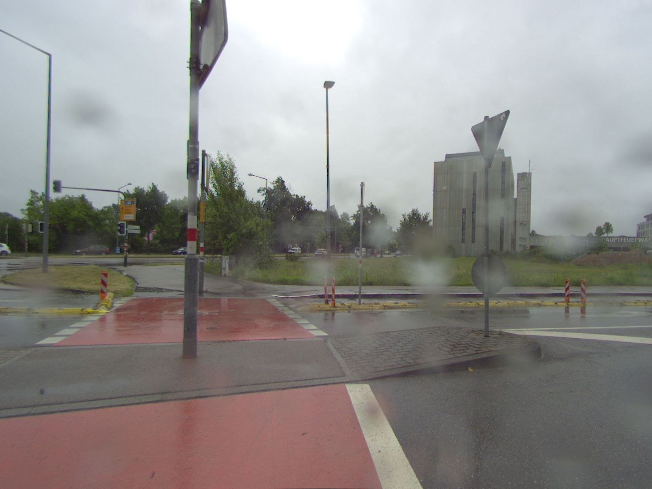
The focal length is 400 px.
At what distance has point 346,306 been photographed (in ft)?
33.2

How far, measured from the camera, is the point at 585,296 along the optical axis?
12521 millimetres

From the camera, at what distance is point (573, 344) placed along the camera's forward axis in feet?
40.1

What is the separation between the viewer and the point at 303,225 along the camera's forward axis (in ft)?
170

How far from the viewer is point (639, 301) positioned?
13.1 metres

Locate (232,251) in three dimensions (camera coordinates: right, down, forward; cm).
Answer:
(-500, 35, 2149)

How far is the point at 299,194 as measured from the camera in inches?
2121

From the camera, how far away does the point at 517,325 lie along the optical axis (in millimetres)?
7437

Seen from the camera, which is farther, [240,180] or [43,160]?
[240,180]

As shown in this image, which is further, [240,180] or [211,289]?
[240,180]

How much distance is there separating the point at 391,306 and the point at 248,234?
482 inches

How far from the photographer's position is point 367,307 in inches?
412

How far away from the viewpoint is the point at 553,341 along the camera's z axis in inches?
496

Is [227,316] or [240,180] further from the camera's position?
[240,180]

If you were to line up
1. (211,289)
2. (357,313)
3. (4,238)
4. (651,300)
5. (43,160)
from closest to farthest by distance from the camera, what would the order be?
1. (211,289)
2. (357,313)
3. (651,300)
4. (43,160)
5. (4,238)

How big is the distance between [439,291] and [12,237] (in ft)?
197

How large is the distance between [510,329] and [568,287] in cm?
701

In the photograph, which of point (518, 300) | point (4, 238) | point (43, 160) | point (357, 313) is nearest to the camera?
point (357, 313)

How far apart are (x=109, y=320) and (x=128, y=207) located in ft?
67.7

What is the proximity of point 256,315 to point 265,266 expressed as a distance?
2.52 m

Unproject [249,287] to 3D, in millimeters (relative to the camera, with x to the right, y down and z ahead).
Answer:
(-3983, 2140, 20933)

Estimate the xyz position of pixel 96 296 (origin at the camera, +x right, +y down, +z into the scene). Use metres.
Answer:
(-5.90, 1.30, 10.33)

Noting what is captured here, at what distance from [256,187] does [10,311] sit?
44.0 metres
